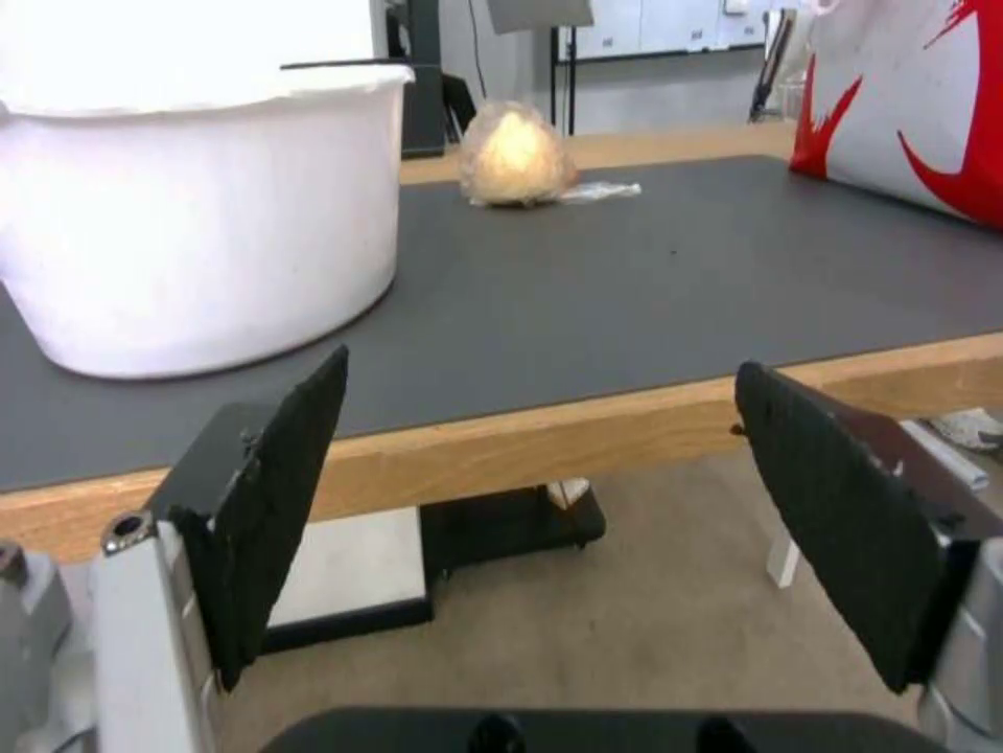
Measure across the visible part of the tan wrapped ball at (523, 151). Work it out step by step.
Real span ≈ 9.6 cm
Opposite edges: (457, 155), (564, 149)
Span in the image = √((564 - 457)² + (155 - 149)²) = 107 px
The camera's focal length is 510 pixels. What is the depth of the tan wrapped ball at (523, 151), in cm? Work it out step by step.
Depth = focal length × real span / span in the image = 510 × 9.6 / 107 = 45.8 cm
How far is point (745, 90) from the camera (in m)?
3.13
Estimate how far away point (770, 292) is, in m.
0.30
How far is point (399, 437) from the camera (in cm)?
21.7
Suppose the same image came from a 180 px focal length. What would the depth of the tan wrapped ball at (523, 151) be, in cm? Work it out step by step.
Depth = focal length × real span / span in the image = 180 × 9.6 / 107 = 16.1 cm
